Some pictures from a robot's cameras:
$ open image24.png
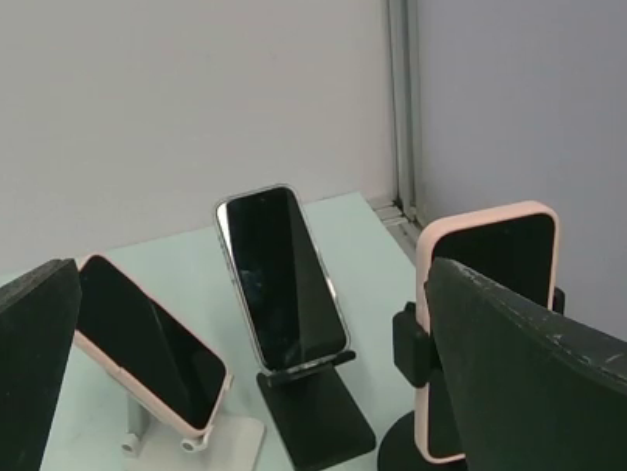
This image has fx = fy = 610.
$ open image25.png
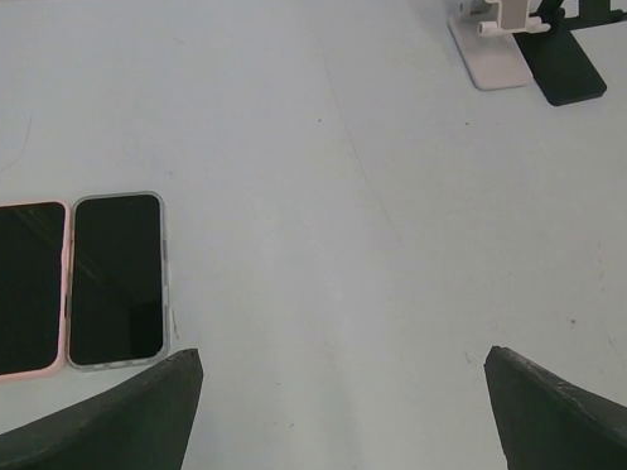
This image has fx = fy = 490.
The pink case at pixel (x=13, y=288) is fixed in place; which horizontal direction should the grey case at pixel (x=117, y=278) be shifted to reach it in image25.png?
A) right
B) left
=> B
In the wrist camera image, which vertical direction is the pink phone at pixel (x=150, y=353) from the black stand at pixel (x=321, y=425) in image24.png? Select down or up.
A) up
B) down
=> A
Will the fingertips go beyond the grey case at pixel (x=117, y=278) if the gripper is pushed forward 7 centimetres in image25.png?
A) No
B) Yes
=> A
